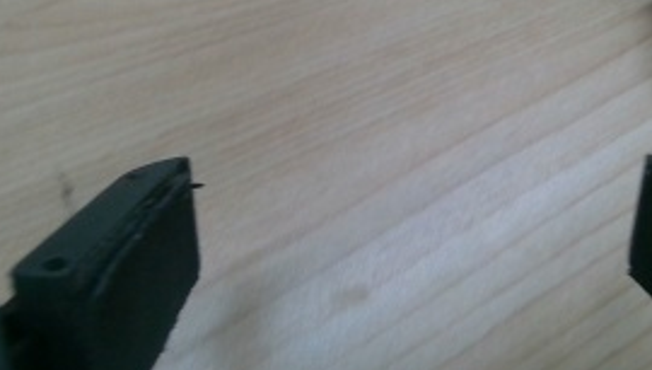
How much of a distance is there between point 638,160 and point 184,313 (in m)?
0.13

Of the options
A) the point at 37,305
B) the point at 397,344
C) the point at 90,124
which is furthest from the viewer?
the point at 90,124

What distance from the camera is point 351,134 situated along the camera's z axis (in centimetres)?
14.7

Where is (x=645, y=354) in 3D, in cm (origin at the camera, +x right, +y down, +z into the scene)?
(7.6, 4.0, 12.2)

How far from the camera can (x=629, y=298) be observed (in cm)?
12.7

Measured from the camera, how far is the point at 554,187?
139 mm

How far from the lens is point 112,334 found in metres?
0.07

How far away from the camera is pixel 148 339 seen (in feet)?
0.26

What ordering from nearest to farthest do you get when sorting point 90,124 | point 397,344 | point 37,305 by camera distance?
point 37,305 → point 397,344 → point 90,124

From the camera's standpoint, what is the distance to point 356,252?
134 millimetres

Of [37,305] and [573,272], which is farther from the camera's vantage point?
[573,272]

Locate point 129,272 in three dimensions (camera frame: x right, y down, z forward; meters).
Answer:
(-0.026, 0.012, 0.073)

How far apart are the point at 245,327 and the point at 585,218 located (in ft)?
0.30

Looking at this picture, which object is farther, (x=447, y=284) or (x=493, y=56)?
(x=493, y=56)

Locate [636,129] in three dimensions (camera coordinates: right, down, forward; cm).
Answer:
(9.0, -1.6, 14.5)

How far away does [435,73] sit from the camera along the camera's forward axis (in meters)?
0.15

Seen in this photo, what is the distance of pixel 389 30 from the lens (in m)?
0.16

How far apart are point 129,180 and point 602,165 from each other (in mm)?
122

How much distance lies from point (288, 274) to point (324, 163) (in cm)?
3.2

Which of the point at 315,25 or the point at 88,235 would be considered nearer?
the point at 88,235

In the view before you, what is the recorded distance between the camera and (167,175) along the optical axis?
88 millimetres

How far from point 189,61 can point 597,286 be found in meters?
0.13
